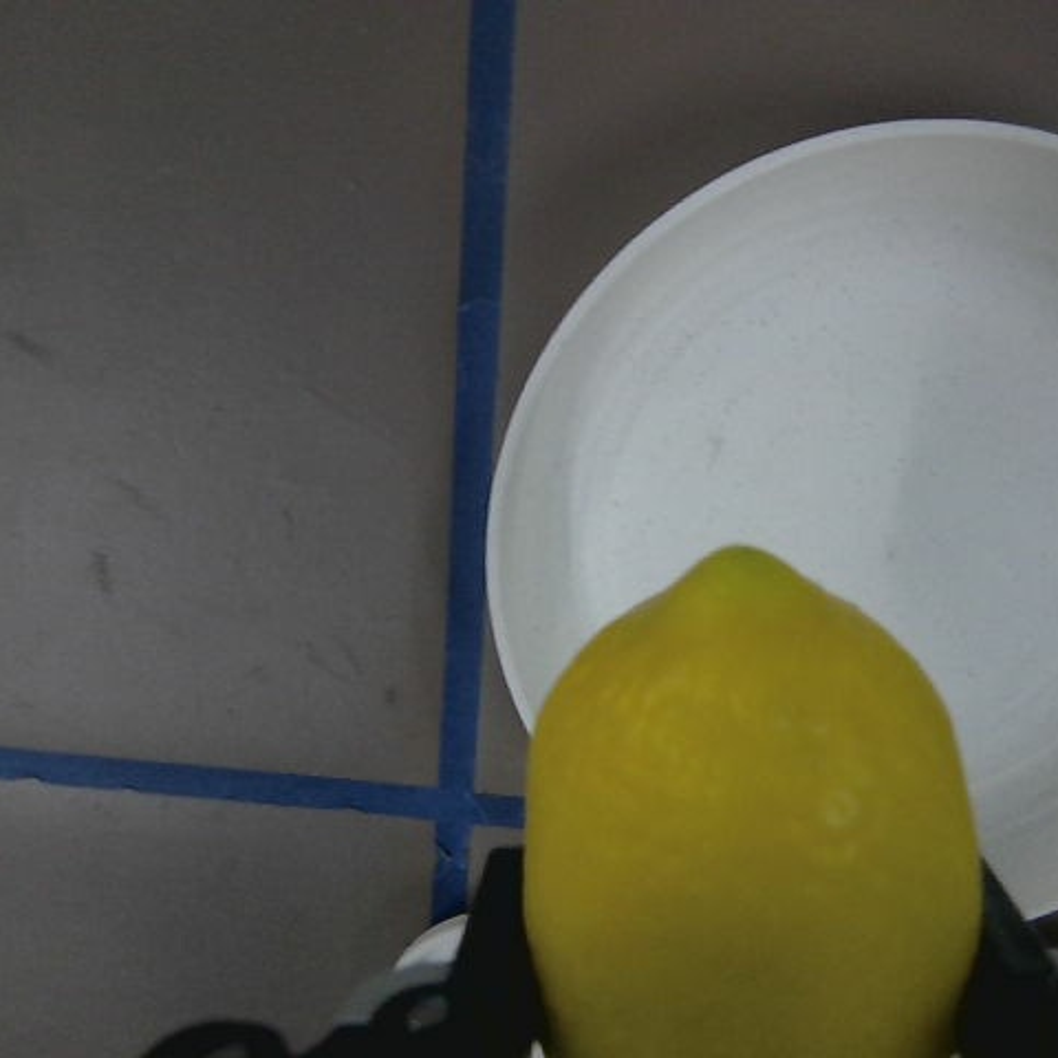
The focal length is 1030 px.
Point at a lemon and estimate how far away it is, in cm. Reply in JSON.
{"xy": [750, 882], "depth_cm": 11.8}
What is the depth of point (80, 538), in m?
0.26
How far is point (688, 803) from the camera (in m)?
0.12
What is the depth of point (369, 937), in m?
0.30
